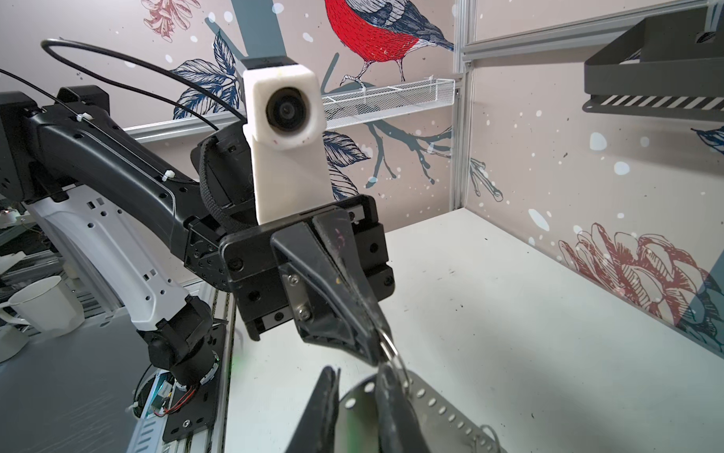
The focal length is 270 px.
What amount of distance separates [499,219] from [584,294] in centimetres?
30.1

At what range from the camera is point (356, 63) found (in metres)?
0.660

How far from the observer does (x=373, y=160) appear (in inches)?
30.49

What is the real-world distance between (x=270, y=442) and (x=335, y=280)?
385 millimetres

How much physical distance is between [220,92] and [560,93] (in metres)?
0.723

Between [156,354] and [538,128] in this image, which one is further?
[538,128]

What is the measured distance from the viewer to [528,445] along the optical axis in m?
0.334

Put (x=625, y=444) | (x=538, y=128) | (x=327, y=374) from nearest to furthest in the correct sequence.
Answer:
(x=327, y=374) < (x=625, y=444) < (x=538, y=128)

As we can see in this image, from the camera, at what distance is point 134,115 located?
55.9 centimetres

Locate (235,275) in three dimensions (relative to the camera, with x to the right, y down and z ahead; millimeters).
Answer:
(-68, 24, 141)

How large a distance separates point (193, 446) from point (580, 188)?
0.806 m

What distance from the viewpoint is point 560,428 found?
0.344 metres

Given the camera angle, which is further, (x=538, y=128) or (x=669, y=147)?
(x=538, y=128)

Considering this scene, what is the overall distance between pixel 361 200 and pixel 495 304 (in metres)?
0.455

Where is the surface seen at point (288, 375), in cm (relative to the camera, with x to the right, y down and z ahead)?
(-12.5, 23.9, 45.3)

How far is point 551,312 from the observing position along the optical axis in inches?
19.32

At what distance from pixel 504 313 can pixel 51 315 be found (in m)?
0.957

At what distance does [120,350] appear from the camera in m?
0.545

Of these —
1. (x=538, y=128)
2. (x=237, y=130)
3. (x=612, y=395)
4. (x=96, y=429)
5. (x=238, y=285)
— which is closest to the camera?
(x=238, y=285)

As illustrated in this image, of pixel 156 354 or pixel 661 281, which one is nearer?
pixel 156 354

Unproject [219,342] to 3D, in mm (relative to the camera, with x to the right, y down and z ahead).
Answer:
(-279, 212, 516)

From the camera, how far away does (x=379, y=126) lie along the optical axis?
742mm

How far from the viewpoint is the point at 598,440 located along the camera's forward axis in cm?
32.9
